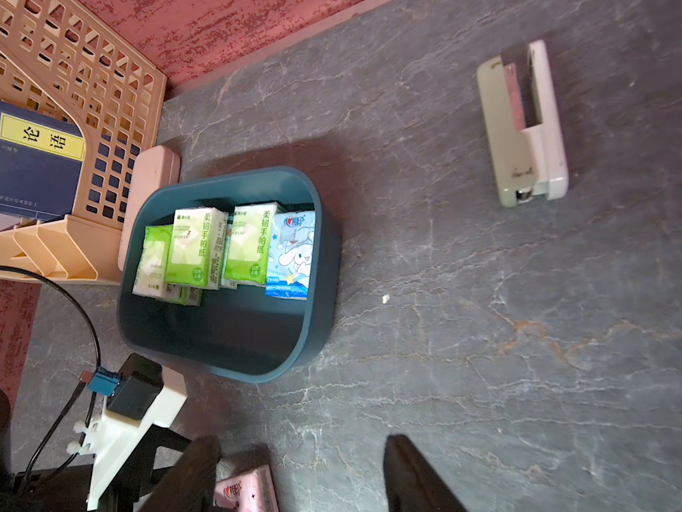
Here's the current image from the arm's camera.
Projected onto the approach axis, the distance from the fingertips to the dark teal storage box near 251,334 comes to 0.21 m.
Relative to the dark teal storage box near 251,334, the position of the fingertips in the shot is lower.
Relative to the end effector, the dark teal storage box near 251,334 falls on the left.
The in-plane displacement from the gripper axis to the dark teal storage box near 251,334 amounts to 0.05 m to the left and 0.11 m down.
